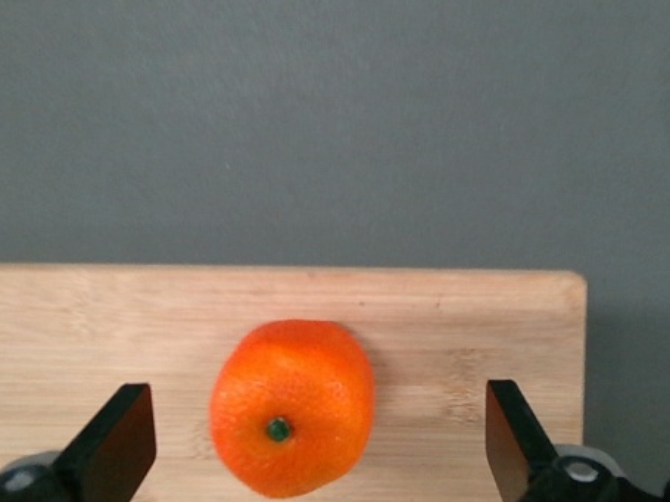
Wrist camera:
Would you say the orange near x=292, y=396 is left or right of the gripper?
left
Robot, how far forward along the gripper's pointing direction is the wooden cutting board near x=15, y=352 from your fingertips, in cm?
approx. 11 centimeters
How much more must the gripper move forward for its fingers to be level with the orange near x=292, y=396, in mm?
approx. 55 millimeters
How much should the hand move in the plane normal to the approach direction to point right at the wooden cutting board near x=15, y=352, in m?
left 0.16 meters and down 0.02 meters
